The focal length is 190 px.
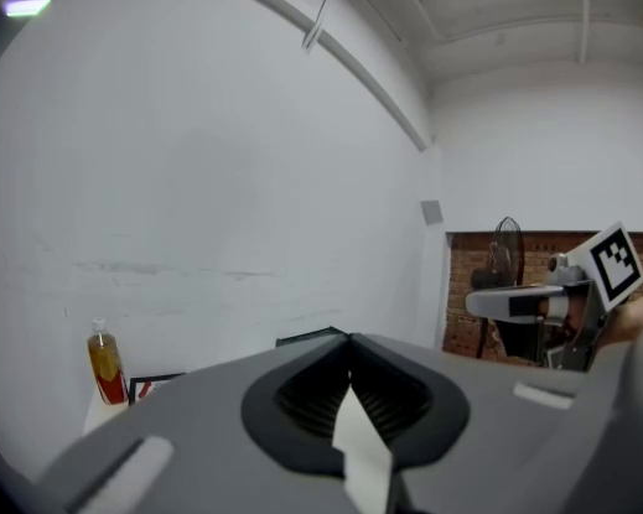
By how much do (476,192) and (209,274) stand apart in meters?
1.743

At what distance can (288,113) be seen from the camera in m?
0.545

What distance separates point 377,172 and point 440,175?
77.3cm

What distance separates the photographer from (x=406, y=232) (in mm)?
1161

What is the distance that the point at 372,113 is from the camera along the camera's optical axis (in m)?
0.864

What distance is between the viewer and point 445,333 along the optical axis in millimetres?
1359

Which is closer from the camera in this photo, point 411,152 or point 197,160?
point 197,160

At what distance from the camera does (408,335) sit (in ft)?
4.119

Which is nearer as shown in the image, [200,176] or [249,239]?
[200,176]

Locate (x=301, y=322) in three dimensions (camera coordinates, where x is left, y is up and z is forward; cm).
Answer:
(7.1, -23.1, 64.1)

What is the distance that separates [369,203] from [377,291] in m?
0.457

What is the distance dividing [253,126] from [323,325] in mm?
727

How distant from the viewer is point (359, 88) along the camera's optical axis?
2.584 ft

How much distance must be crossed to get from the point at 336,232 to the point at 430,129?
63.60 inches

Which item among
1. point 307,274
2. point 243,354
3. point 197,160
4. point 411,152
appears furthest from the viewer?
point 411,152

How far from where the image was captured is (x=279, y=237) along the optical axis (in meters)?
0.574

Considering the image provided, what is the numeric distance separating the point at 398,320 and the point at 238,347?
98.6 centimetres

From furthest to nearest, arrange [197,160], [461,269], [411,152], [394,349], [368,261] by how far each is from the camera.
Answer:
[461,269]
[411,152]
[368,261]
[197,160]
[394,349]

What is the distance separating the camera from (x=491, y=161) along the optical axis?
41.42 inches

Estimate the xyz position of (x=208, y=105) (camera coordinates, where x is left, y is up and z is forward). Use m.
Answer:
(0.320, 0.405, 0.386)

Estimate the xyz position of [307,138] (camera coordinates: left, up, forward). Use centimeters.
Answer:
(5.7, 43.3, 60.9)

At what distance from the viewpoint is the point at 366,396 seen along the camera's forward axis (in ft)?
0.294

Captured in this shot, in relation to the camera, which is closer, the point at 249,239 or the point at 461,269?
the point at 249,239
